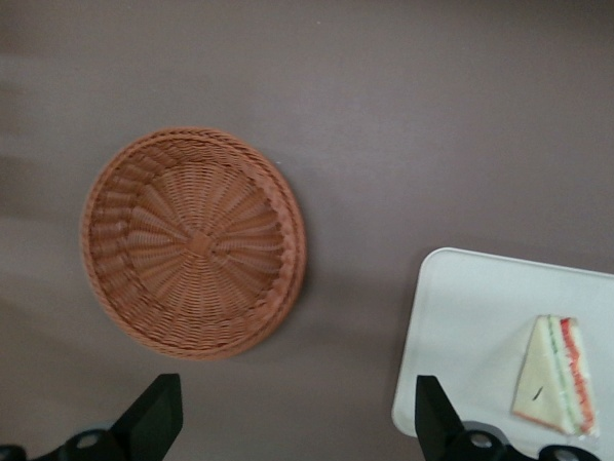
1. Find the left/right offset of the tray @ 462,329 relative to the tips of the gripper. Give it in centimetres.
right: 18.9
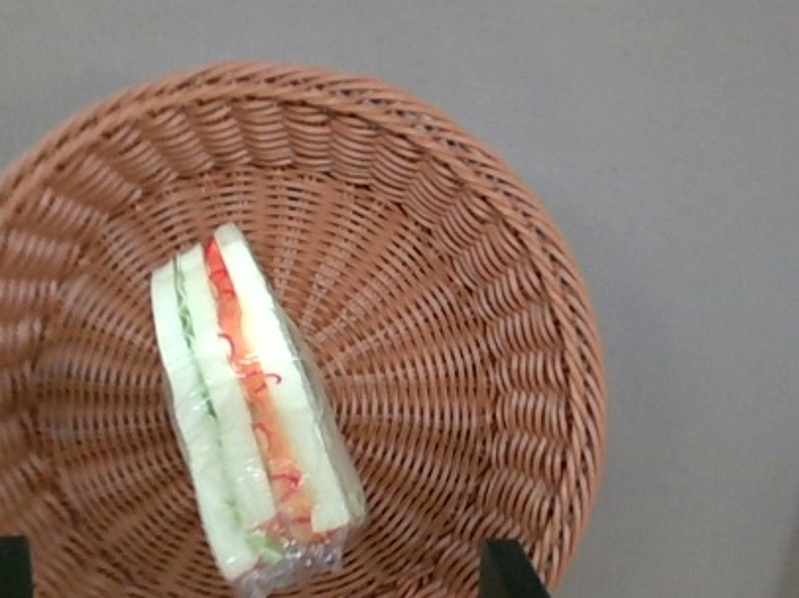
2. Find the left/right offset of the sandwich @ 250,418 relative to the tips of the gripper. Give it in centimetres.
left: 1.1
